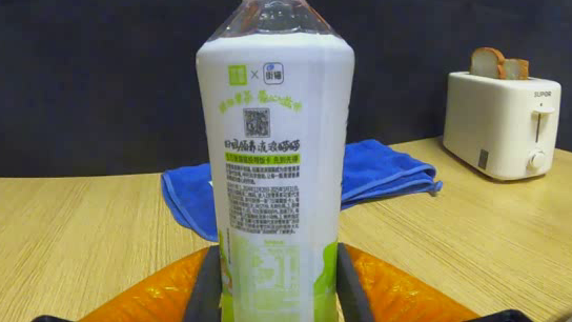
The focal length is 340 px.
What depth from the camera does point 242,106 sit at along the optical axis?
0.102 m

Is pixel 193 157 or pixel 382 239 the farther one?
pixel 193 157

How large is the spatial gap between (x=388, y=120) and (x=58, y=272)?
598 millimetres

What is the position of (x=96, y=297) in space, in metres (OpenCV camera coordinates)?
(-0.159, 0.143, 0.237)

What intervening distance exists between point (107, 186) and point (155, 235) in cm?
17.7

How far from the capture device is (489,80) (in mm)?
444

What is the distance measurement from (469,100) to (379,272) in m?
0.502

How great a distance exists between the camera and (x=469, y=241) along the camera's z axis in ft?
1.051

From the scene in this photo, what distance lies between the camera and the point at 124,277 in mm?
272

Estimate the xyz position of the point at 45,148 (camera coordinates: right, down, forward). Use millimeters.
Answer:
(-410, -4, 473)

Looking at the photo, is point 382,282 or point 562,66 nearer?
point 382,282

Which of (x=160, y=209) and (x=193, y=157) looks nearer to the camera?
(x=160, y=209)

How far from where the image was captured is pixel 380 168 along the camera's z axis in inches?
18.02

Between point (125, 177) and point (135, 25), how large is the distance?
272mm

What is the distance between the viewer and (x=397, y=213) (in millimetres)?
399

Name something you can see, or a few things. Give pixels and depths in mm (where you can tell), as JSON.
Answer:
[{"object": "toaster", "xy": [503, 124], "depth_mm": 423}, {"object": "water bottle", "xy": [278, 173]}]

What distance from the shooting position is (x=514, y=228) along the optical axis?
326mm

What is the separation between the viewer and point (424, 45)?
57.2 cm
